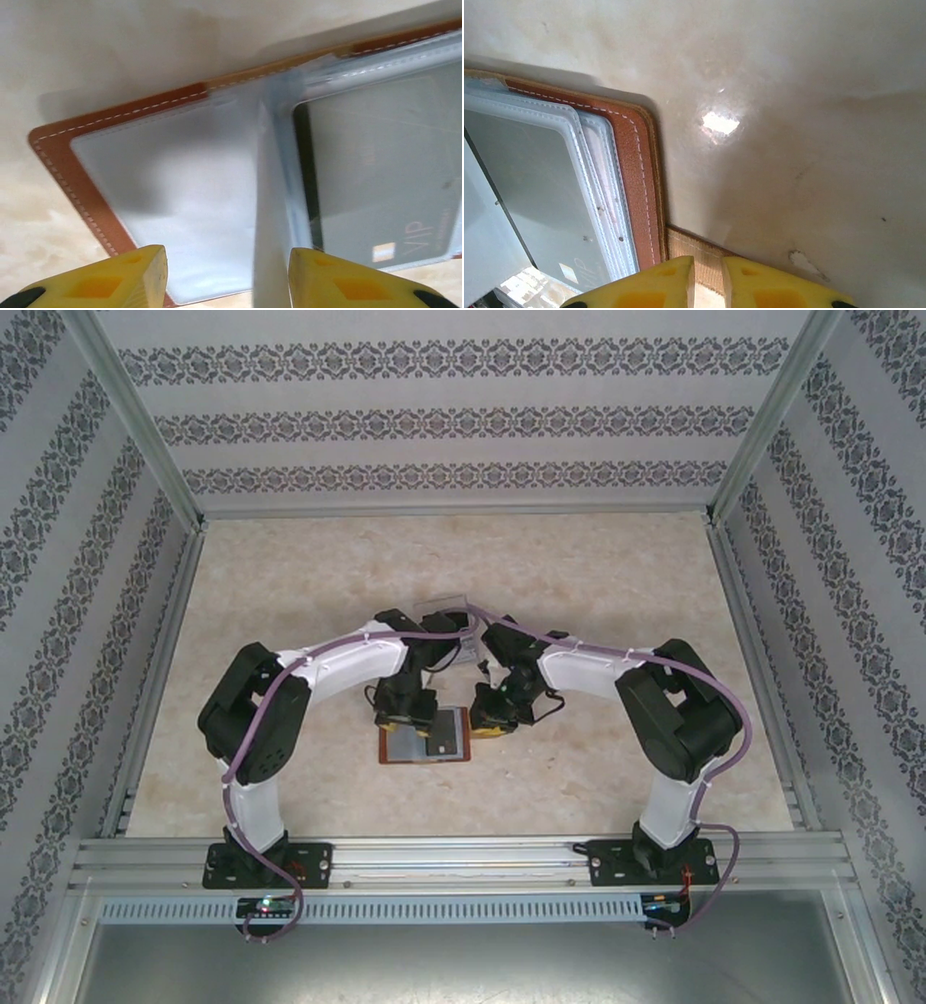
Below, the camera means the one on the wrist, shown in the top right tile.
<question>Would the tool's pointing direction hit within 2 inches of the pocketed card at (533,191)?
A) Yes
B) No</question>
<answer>B)</answer>
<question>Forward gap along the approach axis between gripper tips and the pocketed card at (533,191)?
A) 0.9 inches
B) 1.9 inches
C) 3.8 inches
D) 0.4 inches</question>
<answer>A)</answer>
